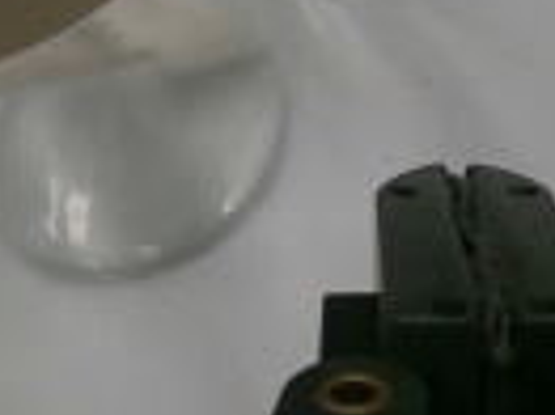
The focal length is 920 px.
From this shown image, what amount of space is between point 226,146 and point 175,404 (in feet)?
0.179

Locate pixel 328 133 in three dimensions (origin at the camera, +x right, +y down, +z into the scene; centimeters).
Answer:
(1.2, -1.7, 21.6)

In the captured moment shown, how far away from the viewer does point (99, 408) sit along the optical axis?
0.642ft

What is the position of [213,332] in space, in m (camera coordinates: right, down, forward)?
(-0.013, 0.026, 0.198)

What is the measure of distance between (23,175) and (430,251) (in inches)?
4.44

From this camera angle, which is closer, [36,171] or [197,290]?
[36,171]

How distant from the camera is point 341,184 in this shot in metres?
0.209

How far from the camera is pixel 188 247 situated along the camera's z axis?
209 mm

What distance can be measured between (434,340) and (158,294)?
0.135 metres

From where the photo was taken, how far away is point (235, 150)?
20.3cm

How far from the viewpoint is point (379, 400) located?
70 millimetres

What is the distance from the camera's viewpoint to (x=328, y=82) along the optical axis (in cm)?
22.3

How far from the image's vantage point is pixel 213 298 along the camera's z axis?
20.2cm

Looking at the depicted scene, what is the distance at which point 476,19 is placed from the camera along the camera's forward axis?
223 mm

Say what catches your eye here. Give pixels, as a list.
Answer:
- jar [99,124]
